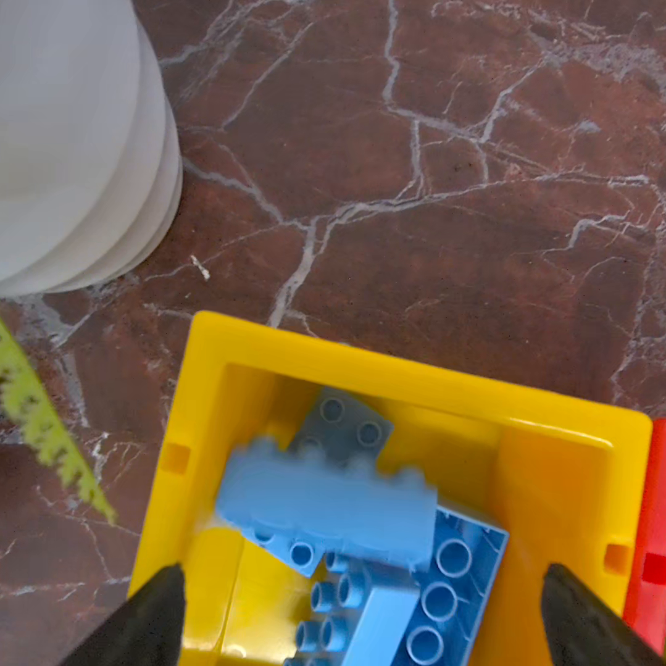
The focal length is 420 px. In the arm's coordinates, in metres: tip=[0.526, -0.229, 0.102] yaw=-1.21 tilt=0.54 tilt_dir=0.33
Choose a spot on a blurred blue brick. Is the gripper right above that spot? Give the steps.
Blurred blue brick: at (329, 510)
Spot straight below the gripper: (355, 537)
Error right in the image ≈ -0.009 m
Error up in the image ≈ 0.008 m
Image right, in the arm's axes = (cos(yaw), sin(yaw)) = (cos(-1.21), sin(-1.21)) = (0.353, -0.936)
Image up, in the arm's axes = (-sin(yaw), cos(yaw)) = (0.936, 0.353)
Move = error right * image right + error up * image up = -0.009 * (0.353, -0.936) + 0.008 * (0.936, 0.353) = (0.004, 0.011) m
New position = tip + move = (0.526, -0.229) + (0.004, 0.011) = (0.530, -0.218) m
Length of the move = sqrt(0.004^2 + 0.011^2) = 0.012 m
Lined up (within 0.02 m)? 0.012 < 0.02, so yes
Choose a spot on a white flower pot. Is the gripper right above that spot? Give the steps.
White flower pot: at (47, 146)
Spot straight below the gripper: (355, 537)
Error right in the image ≈ -0.069 m
Error up in the image ≈ 0.093 m
Image right, in the arm's axes = (cos(yaw), sin(yaw)) = (cos(-1.21), sin(-1.21)) = (0.353, -0.936)
Image up, in the arm's axes = (-sin(yaw), cos(yaw)) = (0.936, 0.353)
Move = error right * image right + error up * image up = -0.069 * (0.353, -0.936) + 0.093 * (0.936, 0.353) = (0.063, 0.097) m
New position = tip + move = (0.526, -0.229) + (0.063, 0.097) = (0.589, -0.132) m
Length of the move = sqrt(0.063^2 + 0.097^2) = 0.116 m
Lined up (within 0.02 m)? 0.116 >= 0.02, so no
